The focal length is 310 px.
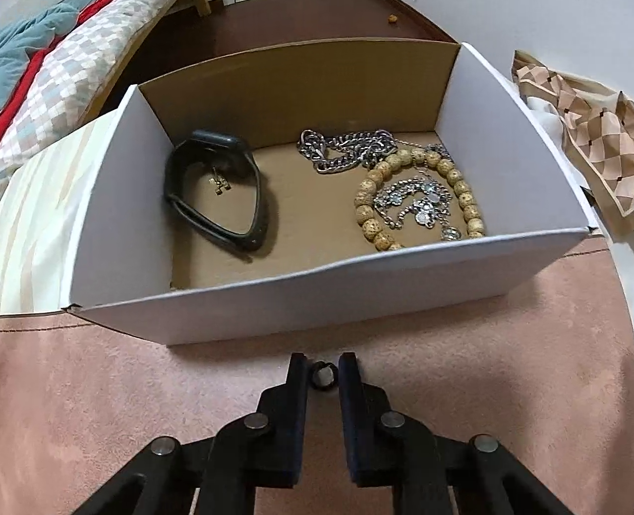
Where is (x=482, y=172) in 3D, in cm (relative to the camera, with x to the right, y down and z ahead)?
(8.7, -4.7, 14.0)

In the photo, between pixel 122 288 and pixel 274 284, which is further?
pixel 122 288

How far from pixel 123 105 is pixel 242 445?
0.489 ft

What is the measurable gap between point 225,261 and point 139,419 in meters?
0.10

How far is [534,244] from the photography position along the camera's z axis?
0.252 ft

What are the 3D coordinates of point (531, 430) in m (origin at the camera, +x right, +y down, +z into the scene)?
(0.108, 0.084, 0.105)

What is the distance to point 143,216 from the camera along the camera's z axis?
0.13m

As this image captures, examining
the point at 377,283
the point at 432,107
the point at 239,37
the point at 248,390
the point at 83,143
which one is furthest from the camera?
the point at 239,37

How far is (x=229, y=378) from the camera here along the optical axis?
0.13 m

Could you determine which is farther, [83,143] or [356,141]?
[83,143]

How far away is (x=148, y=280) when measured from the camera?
4.89 inches

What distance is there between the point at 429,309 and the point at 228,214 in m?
0.12

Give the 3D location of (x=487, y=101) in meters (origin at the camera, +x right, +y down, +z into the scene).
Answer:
(0.082, -0.078, 0.118)

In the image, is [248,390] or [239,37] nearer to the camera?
[248,390]

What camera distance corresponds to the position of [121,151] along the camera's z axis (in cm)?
10.9

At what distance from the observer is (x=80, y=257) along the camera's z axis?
80 mm

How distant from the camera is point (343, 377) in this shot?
103mm

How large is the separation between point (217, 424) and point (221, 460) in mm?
70

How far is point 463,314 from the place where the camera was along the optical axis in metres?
0.13

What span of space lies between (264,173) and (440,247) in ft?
0.42

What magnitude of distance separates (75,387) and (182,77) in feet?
0.60

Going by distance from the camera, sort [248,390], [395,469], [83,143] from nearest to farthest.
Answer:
[395,469] < [248,390] < [83,143]

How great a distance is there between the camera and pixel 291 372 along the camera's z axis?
0.346 feet
